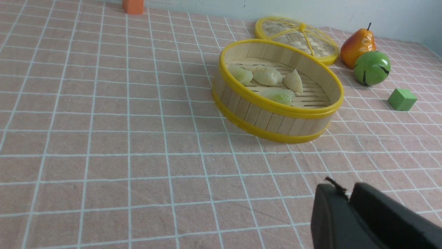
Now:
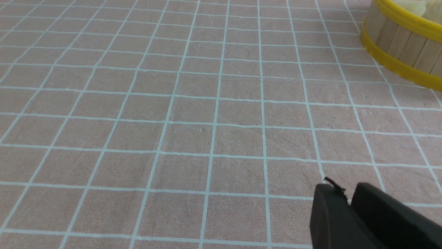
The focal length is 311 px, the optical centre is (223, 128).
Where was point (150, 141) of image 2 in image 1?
[23, 203]
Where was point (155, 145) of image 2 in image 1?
[27, 207]
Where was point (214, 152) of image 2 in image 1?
[85, 207]
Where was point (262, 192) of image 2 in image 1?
[126, 238]
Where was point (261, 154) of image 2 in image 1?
[126, 204]
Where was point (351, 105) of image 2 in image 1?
[199, 153]
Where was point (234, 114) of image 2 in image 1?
[104, 169]
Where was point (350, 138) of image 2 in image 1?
[197, 182]
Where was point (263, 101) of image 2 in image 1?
[129, 154]
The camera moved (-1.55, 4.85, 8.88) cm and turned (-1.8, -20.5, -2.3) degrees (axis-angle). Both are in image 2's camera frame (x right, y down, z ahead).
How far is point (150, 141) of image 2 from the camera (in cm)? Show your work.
Match in image 1: (23, 203)
Lens distortion: small
Without the rotation = (23, 203) rotated by (1.8, 20.5, 2.3) degrees = (154, 178)
Shift in y = 178 − 141 = 37 px
Pixels from centre = 178 − 128 = 50 px
Depth = (focal length × move down − pixels from centre × move ahead) / shift = (311 × 4.85 − 50 × 8.88) / 37 = (1508.35 − 444) / 37 = 1064.35 / 37 = 28.8 cm
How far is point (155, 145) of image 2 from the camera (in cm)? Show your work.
Match in image 1: (27, 207)
Lens distortion: small
Without the rotation = (27, 207) rotated by (1.8, 20.5, 2.3) degrees = (157, 182)
Shift in y = 182 − 145 = 37 px
Pixels from centre = 182 − 128 = 54 px
Depth = (focal length × move down − pixels from centre × move ahead) / shift = (311 × 4.85 − 54 × 8.88) / 37 = (1508.35 − 479.52) / 37 = 1028.83 / 37 = 27.8 cm
